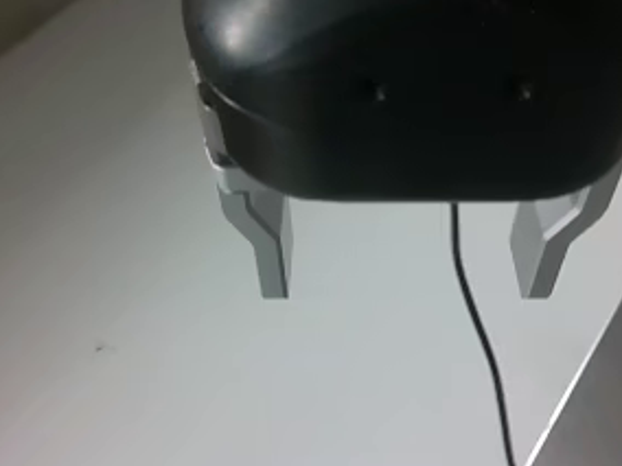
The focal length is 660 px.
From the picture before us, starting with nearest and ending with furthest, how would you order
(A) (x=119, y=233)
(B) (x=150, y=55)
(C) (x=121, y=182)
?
(A) (x=119, y=233)
(C) (x=121, y=182)
(B) (x=150, y=55)

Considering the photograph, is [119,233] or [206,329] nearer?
[206,329]

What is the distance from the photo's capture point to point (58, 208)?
1.603 meters

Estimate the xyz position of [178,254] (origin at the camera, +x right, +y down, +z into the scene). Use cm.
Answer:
(-27.4, 4.6, 139.9)

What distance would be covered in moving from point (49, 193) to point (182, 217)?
39.3 centimetres

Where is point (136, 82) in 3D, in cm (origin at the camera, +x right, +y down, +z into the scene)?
(-47.6, -41.4, 188.9)

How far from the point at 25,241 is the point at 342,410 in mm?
885

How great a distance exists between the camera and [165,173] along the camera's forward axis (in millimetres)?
1593

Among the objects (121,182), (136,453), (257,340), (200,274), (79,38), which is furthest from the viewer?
(79,38)

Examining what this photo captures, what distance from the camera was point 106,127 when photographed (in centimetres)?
177.9

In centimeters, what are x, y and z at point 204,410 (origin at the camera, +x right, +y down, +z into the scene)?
(-18.0, 30.2, 113.5)

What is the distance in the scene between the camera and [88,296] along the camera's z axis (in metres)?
1.384

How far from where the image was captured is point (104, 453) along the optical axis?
1.129m

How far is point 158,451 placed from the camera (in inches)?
43.48

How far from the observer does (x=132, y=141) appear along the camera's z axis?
1711 millimetres

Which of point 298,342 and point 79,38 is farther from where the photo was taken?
point 79,38

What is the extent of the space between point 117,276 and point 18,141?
2.184ft

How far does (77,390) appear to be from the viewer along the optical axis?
123.0cm

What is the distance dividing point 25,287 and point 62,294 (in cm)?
10.0

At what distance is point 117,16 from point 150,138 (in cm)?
68.2

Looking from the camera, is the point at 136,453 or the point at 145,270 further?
the point at 145,270

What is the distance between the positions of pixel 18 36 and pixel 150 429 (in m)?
1.610

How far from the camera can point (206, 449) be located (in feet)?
3.563
